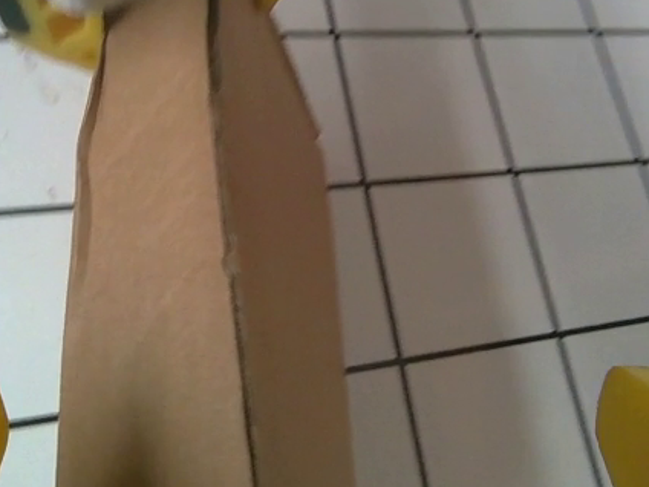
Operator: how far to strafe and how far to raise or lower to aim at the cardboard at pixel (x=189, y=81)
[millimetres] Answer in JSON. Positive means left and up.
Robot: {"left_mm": 27, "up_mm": 26}
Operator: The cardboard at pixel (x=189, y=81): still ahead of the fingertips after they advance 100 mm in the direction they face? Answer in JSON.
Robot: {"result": false}
